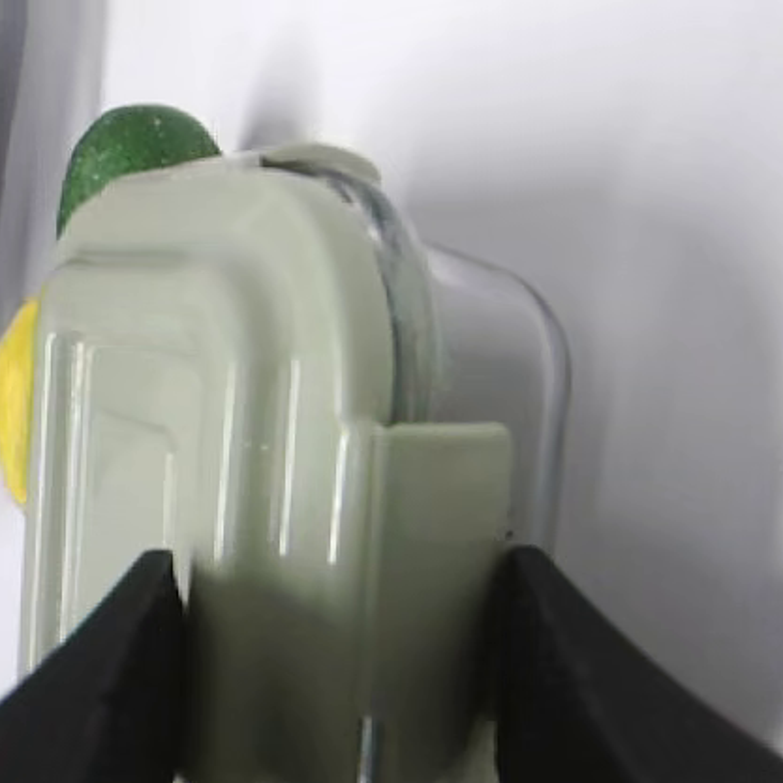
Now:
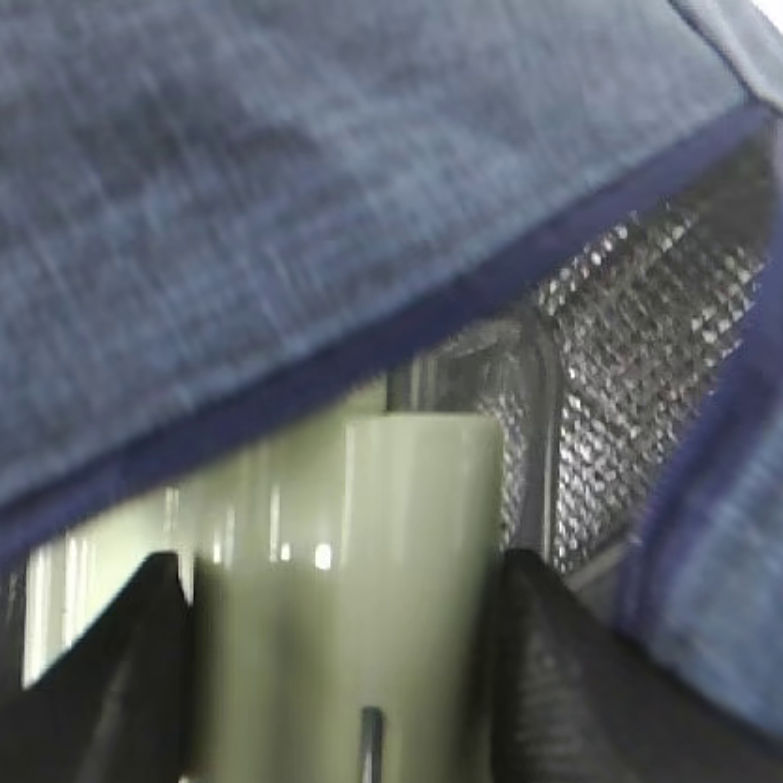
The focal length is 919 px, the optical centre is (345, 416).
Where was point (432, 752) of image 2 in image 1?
moved
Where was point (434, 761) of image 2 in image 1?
moved
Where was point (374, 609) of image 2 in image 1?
moved
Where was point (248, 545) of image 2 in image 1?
moved
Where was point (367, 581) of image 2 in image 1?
moved
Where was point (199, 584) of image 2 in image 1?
on the gripper
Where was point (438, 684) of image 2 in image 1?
moved
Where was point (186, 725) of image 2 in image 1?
on the gripper
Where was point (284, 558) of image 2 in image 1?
moved
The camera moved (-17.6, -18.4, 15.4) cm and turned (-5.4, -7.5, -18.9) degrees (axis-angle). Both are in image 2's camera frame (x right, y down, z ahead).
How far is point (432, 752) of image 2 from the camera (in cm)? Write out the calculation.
Same point in image 1: it moved, so can't triangulate
Estimated depth ≈ 9.0 cm
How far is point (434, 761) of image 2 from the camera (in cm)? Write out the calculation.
Same point in image 1: it moved, so can't triangulate
Estimated depth ≈ 9.0 cm
